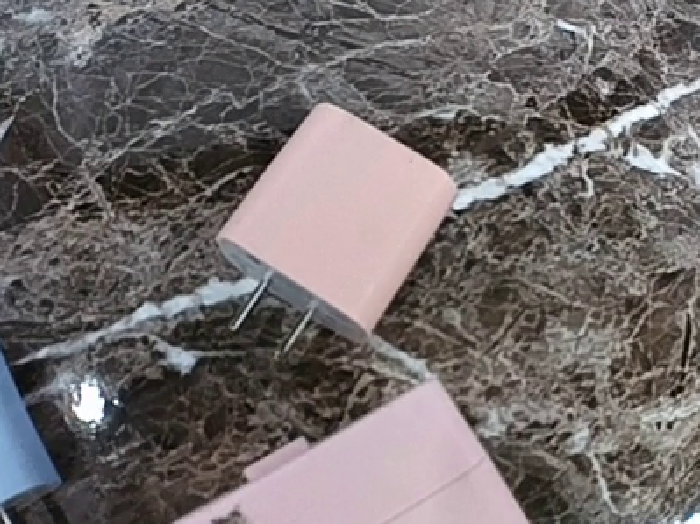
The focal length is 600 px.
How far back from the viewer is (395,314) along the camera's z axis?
0.511 feet

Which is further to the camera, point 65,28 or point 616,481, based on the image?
point 65,28

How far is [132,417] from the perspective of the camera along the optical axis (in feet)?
0.469

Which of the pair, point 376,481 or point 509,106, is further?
point 509,106

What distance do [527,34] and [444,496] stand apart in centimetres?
15.8

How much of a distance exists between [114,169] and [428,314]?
0.317 ft

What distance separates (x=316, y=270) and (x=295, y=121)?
0.059m

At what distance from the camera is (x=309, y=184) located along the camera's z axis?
135 mm

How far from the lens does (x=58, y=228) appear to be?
15.6 centimetres

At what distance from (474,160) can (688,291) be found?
78mm

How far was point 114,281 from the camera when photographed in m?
0.153

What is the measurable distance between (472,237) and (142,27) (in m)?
0.123

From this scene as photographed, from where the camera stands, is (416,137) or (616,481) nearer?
(616,481)

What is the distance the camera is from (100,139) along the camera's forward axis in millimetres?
164

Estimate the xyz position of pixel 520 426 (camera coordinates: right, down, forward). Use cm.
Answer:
(4.4, 4.3, 14.9)

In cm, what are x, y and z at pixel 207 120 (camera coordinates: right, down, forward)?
(-4.1, -4.1, 16.8)

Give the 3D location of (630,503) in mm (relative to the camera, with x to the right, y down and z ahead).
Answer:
(77, 67, 144)

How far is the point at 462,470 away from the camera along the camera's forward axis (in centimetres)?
8.8

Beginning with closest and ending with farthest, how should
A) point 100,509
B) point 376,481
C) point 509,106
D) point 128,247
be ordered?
1. point 376,481
2. point 100,509
3. point 128,247
4. point 509,106

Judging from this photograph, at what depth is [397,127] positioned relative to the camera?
17.2 cm

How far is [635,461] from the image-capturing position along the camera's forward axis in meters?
0.148

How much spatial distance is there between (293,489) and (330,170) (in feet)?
0.246

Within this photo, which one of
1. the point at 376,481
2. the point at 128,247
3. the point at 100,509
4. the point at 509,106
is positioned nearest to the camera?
the point at 376,481
